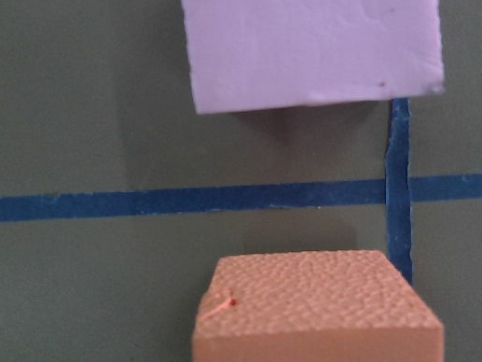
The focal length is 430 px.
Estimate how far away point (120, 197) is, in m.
0.169
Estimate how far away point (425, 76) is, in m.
0.107
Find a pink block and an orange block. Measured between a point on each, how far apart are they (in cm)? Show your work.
Pink block: pixel (309, 6), depth ≈ 10.6 cm
Orange block: pixel (316, 305), depth ≈ 11.2 cm
Gap in the image plane ≈ 7.5 cm
Depth gap = 11.2 - 10.6 = 0.6 cm
Distance = √(gap in the image plane² + depth gap²) = √(7.5² + 0.6²) = 7.5 cm
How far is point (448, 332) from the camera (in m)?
0.175
